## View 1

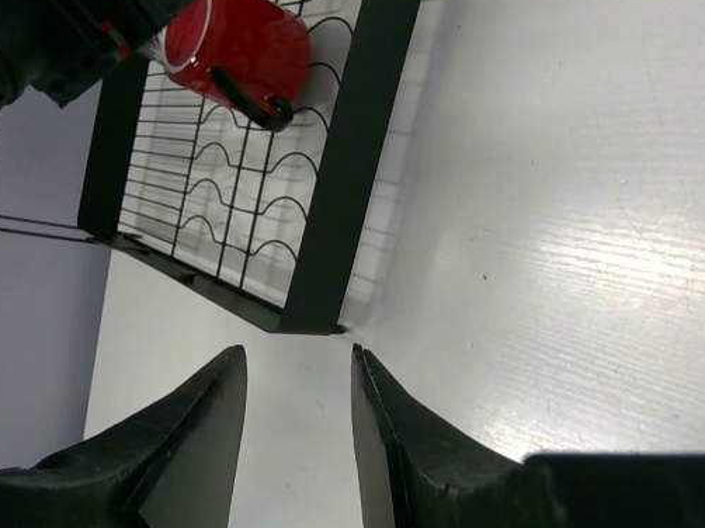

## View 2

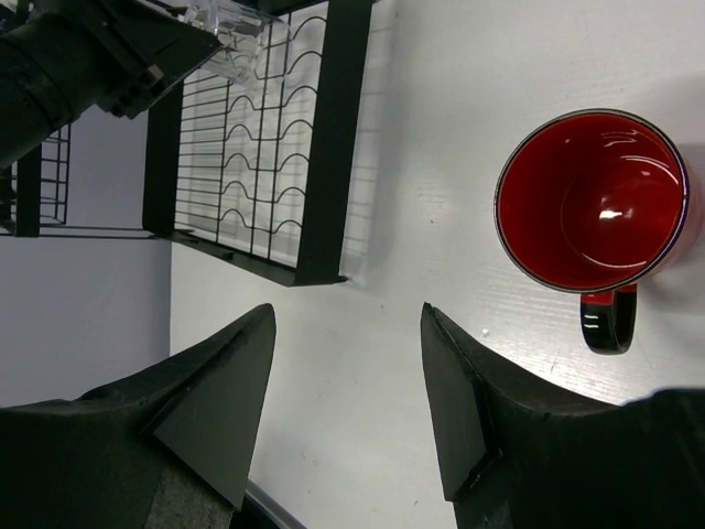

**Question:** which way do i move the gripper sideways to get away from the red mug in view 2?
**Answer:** Left.

